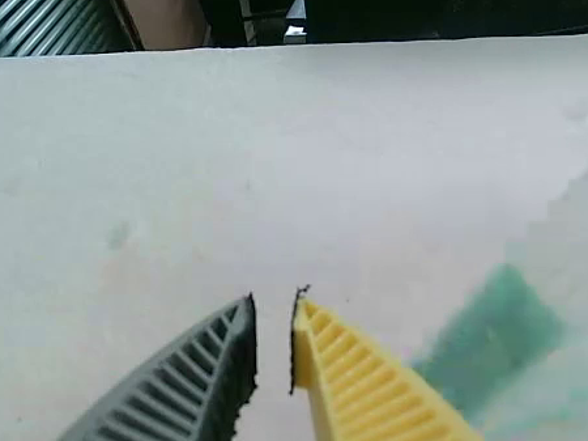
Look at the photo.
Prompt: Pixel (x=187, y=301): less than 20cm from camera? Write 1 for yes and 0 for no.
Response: 0

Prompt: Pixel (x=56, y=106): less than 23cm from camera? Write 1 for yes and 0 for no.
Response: 0

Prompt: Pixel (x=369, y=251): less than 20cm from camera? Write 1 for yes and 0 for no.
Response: 0

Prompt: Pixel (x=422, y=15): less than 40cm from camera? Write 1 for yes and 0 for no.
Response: 0

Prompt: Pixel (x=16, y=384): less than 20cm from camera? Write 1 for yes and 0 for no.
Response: 0

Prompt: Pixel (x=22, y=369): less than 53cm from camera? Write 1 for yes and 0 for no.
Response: 1

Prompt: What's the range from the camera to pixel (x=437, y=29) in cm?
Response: 59.1cm

